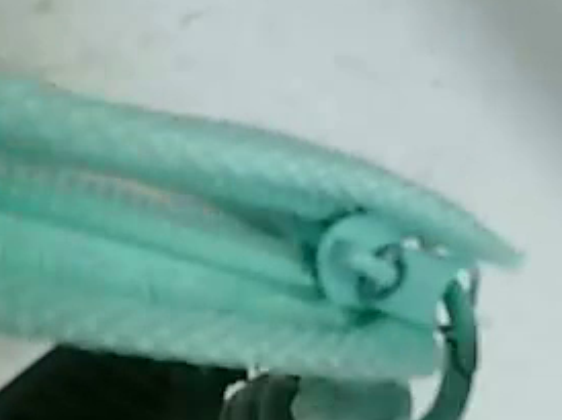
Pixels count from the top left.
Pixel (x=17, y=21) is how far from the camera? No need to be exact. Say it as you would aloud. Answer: Two hundred eighty-five millimetres
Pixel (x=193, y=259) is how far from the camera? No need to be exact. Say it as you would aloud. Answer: One hundred millimetres
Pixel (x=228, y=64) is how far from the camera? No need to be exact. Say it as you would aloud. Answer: Three hundred twenty-one millimetres
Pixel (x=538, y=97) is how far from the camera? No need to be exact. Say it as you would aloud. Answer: Four hundred three millimetres
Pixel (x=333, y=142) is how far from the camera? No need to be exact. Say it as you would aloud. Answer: Three hundred thirty-four millimetres
